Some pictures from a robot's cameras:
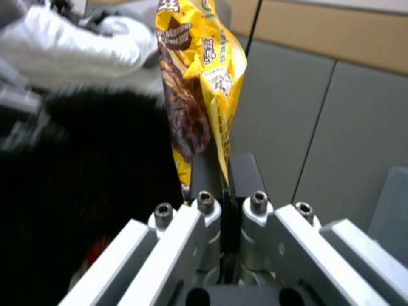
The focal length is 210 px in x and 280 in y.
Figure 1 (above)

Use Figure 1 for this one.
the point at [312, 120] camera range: 4.1 feet
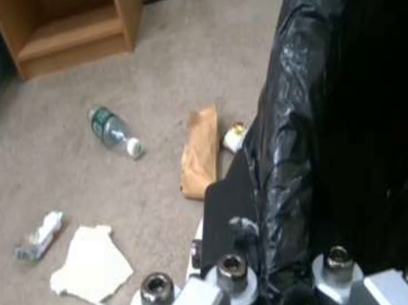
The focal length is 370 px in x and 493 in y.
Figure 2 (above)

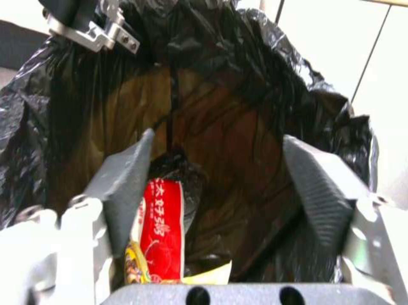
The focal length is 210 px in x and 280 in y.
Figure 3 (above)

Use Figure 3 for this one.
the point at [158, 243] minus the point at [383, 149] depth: -2.5 feet
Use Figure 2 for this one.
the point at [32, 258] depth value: 2.3 feet
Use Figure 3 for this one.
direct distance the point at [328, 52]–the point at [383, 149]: 1.6 feet
